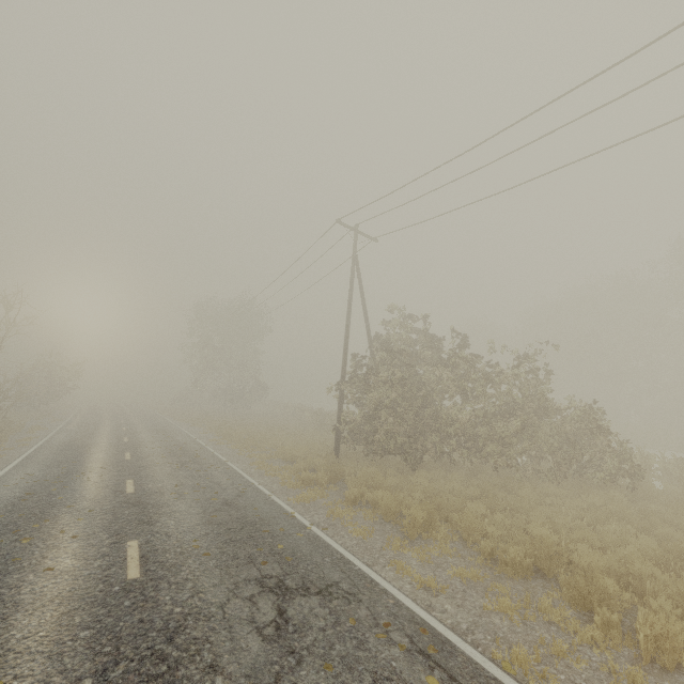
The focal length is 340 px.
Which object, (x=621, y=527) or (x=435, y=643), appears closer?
(x=435, y=643)

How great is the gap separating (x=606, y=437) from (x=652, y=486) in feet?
6.76

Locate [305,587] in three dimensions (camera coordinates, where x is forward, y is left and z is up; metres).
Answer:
(5.45, 0.59, -3.91)

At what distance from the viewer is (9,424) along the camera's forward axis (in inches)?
842

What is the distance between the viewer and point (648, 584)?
593 centimetres

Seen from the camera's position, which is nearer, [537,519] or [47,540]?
[47,540]

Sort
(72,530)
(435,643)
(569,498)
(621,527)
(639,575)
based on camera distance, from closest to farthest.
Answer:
(435,643), (639,575), (72,530), (621,527), (569,498)

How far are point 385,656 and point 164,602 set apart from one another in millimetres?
3131

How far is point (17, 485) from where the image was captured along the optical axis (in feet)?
33.0

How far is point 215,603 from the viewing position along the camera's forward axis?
488cm

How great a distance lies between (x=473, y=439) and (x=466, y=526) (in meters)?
7.08

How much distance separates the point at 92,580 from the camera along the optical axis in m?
5.30

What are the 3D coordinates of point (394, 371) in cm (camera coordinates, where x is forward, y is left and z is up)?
(1447, -224, -124)

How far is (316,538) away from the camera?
7.42 metres

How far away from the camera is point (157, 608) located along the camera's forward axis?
4699 mm

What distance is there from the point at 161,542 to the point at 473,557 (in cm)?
635

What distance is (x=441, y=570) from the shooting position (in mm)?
6625

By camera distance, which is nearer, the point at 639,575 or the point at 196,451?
the point at 639,575

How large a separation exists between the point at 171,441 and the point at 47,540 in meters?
12.6

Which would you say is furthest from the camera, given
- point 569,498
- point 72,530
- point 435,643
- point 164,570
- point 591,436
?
point 591,436
